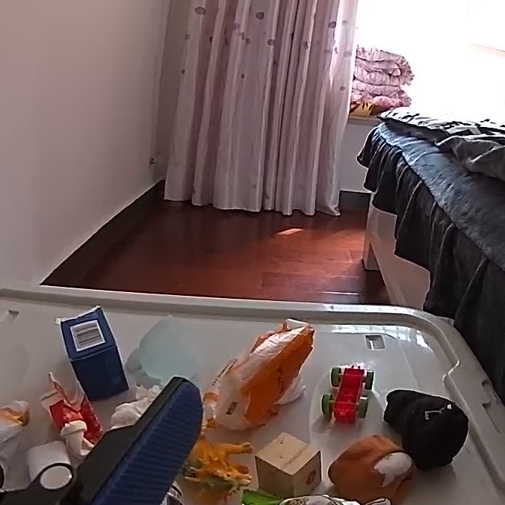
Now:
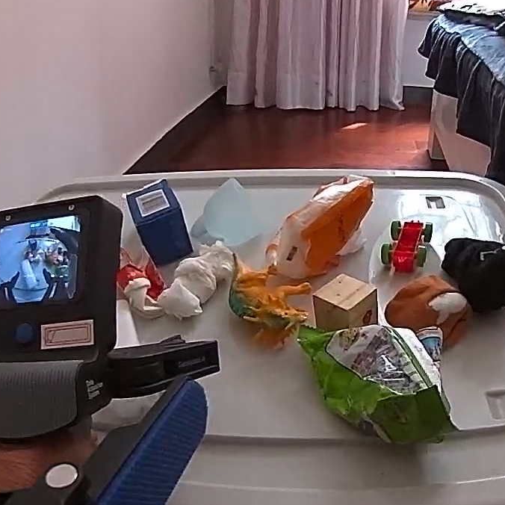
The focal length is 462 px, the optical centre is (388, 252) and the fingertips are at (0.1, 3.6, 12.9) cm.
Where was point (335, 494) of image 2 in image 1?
out of view
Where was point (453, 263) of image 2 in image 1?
[396, 417]
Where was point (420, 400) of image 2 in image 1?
out of view
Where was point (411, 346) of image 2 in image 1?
out of view
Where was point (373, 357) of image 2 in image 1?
out of view
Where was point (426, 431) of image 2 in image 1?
out of view
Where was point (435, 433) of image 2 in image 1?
out of view
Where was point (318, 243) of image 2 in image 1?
[258, 396]
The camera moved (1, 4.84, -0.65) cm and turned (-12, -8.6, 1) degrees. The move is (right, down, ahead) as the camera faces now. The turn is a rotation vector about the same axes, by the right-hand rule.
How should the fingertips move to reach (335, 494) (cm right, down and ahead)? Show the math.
In image 1: out of view, so can't triangulate
Estimated depth: about 22.6 cm
Right of the camera: about -2.9 cm
Down from the camera: about 13.2 cm
From the fingertips = (right, down, depth) - fingertips = (-2.9, 13.2, 22.6) - (0.1, 3.6, 12.9) = (-3.0, 9.6, 9.7) cm
Between the fingers? no
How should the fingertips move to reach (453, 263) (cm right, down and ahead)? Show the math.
In image 1: (396, 417)
Lens distortion: too large to triangulate
Estimated depth: about 38.9 cm
Right of the camera = (x - centre x) * depth / focal length = (453 - 388) * 38.9 / 462 = 5.5 cm
Down from the camera = (y - centre y) * depth / focal length = (263 - 252) * 38.9 / 462 = 0.9 cm
From the fingertips = (right, down, depth) - fingertips = (5.5, 0.9, 38.9) - (0.1, 3.6, 12.9) = (5.4, -2.7, 26.0) cm
Between the fingers? no
